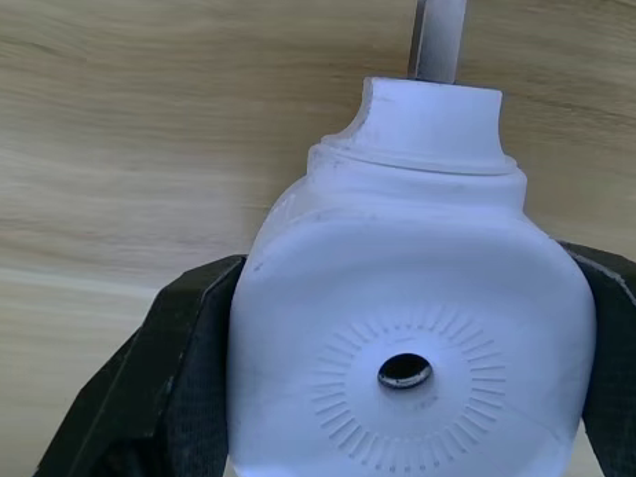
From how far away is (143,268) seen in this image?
0.12 metres

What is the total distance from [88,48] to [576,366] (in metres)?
0.10

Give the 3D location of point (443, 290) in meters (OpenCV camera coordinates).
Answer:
(0.018, 0.008, 0.077)

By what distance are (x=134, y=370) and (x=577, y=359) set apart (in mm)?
63

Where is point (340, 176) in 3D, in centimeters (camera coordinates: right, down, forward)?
(0.4, -0.9, 7.9)

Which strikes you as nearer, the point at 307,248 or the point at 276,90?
the point at 307,248

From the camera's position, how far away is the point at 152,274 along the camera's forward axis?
122 mm

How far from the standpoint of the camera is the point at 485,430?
83mm

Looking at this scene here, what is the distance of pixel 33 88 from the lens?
106 mm

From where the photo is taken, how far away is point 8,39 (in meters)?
0.10

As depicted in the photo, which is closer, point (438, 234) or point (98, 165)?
point (438, 234)

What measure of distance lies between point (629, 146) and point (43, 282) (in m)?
0.13

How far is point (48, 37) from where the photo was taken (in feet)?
0.34

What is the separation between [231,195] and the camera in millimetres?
113

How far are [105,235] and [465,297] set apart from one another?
0.261ft

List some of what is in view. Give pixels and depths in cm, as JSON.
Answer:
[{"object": "mosquito repellent heater", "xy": [409, 362], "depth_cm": 8.4}, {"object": "metal prong", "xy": [439, 26], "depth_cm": 8.5}]

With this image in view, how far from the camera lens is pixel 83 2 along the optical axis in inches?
3.92

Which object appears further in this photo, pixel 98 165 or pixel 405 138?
pixel 98 165
